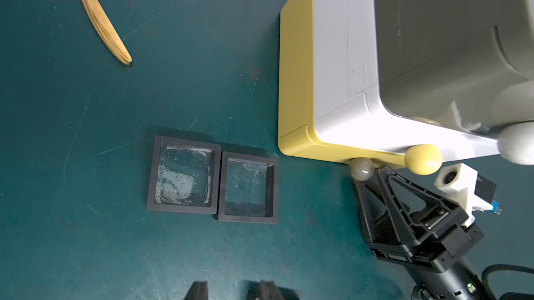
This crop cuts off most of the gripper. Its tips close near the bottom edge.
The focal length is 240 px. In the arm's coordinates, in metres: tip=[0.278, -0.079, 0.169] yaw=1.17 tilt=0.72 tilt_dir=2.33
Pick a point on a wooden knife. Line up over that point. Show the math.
Wooden knife: at (98, 15)
Where the gripper would land: (185, 246)
Error right in the picture: about -0.097 m
Error up in the picture: about 0.221 m
Picture right, in the arm's axes = (cos(yaw), sin(yaw)) = (cos(1.17), sin(1.17)) = (0.390, 0.921)
Picture up, in the arm's axes = (-sin(yaw), cos(yaw)) = (-0.921, 0.390)
Move = error right * picture right + error up * picture up = -0.097 * (0.390, 0.921) + 0.221 * (-0.921, 0.390) = (-0.241, -0.003) m
Goal = tip + move = (0.278, -0.079) + (-0.241, -0.003) = (0.037, -0.082) m
Distance to move = sqrt((-0.241)^2 + (-0.003)^2) = 0.241 m
Already lined up (within 0.02 m)? 0.241 >= 0.02, so no
